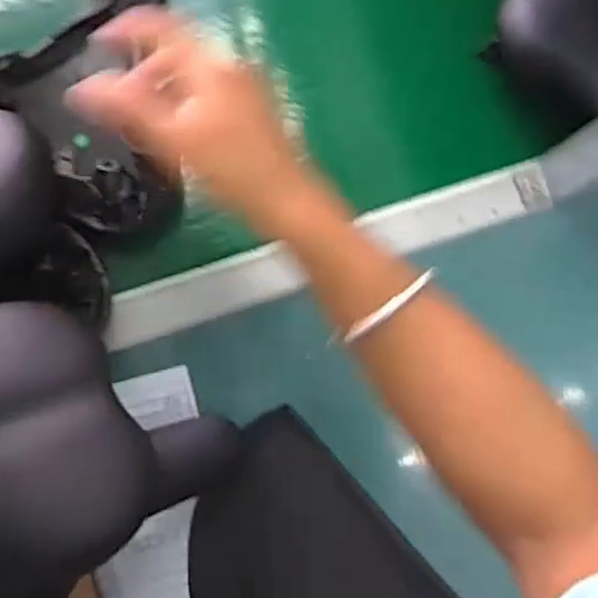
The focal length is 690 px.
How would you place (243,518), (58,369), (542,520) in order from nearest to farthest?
(542,520) < (58,369) < (243,518)

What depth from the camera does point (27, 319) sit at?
1.370 ft

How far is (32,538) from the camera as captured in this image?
396mm

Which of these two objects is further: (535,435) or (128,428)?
(128,428)

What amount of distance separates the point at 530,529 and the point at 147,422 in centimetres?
29.3

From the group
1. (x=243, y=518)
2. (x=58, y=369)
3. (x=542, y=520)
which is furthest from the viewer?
(x=243, y=518)

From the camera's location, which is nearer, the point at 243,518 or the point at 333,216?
the point at 333,216

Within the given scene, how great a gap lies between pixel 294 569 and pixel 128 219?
29.9cm

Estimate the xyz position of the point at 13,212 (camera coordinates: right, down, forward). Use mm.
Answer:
(-208, -63, 489)

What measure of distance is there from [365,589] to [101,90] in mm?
416

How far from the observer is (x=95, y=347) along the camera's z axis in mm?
446

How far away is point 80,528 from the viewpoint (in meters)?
0.407

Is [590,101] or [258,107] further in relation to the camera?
[590,101]

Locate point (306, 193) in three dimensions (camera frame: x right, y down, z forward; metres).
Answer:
(0.003, -0.052, 0.337)

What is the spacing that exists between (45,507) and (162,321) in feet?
0.619

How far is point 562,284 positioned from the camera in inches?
27.40

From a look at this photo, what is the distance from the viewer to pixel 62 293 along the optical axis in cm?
50.4

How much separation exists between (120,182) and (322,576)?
340 mm

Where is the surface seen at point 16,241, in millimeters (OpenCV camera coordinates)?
(-208, -43, 494)

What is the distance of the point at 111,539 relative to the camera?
16.52 inches

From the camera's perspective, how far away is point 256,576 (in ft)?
1.787

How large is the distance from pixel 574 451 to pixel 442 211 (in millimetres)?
286

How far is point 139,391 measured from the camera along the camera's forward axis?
0.532m
